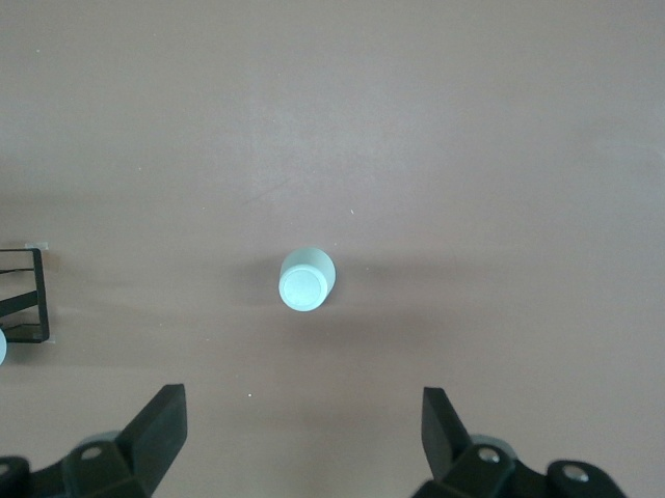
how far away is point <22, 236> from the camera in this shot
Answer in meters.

approximately 0.543 m

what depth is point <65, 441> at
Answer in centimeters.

approximately 58.4 cm

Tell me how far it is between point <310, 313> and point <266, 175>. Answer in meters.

approximately 0.196 m

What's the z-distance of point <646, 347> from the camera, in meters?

approximately 0.559 m

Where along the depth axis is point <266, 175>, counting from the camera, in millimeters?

approximately 531 mm

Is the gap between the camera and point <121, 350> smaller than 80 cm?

yes

